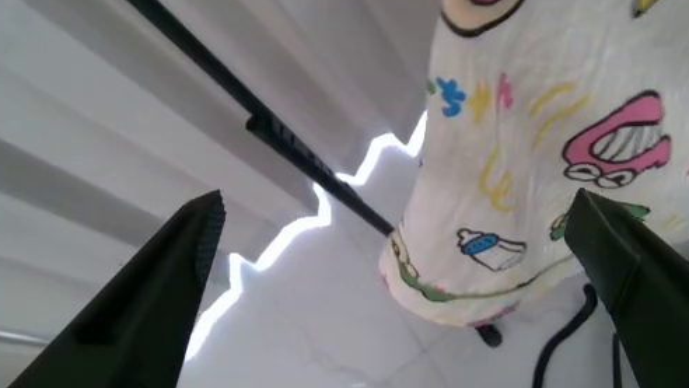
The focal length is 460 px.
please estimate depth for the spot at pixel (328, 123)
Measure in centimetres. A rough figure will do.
Close to 122 centimetres.
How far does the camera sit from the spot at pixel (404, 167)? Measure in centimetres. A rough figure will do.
Depth: 131 centimetres.
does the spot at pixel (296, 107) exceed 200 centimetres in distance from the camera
No
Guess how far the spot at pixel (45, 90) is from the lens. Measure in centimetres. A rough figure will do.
83 centimetres, roughly.
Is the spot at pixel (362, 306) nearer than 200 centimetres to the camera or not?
Yes
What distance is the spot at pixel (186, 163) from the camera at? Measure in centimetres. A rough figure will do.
Looks like 106 centimetres.
